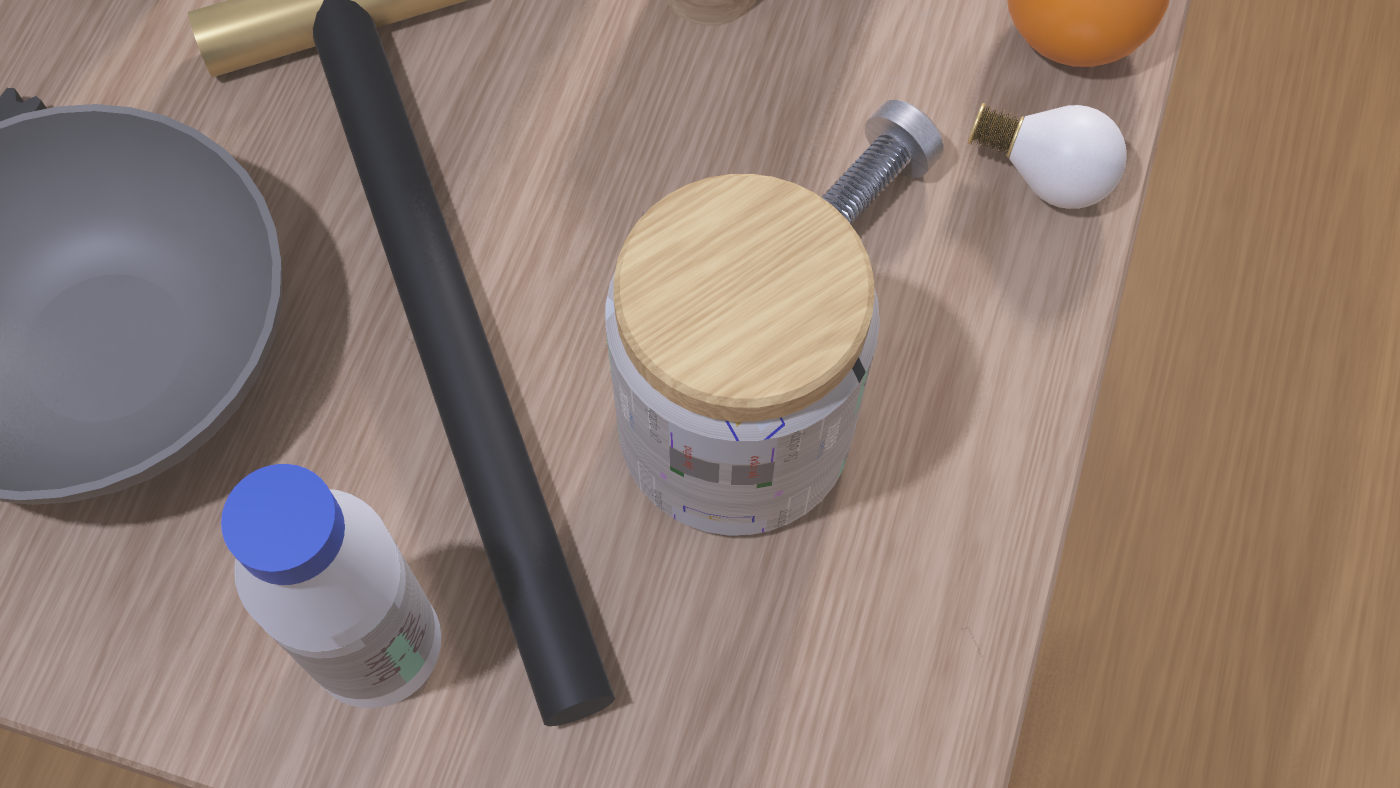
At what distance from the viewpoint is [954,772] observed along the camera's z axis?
20.70 inches

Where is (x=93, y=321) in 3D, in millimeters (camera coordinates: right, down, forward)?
(-226, -27, 585)

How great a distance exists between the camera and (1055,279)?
0.60 meters

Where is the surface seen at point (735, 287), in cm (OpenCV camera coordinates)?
(1.1, -3.2, 46.4)

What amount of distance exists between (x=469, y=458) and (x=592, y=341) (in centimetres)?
7.2

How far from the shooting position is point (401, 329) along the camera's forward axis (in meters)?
0.59

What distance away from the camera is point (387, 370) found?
58.2cm

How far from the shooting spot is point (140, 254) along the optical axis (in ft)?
1.95

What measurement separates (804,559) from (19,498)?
263mm

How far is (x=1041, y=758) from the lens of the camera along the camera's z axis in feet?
4.62

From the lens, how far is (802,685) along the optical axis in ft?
1.76

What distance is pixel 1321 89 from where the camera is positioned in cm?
168.5

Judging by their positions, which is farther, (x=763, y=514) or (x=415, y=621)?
(x=763, y=514)

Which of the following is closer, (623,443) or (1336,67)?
(623,443)

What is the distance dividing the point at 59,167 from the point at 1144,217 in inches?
49.48

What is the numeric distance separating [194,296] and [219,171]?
5.0 cm

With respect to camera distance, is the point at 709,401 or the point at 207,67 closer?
the point at 709,401

